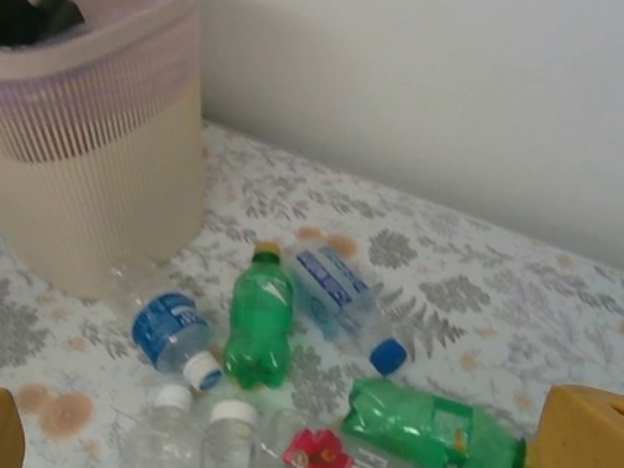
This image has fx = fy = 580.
end effector lateral offset to the small blue-labelled bottle at (165, 331) - left 10 centimetres
the small blue-labelled bottle at (165, 331) ahead of fingertips along the approach axis - 35 centimetres
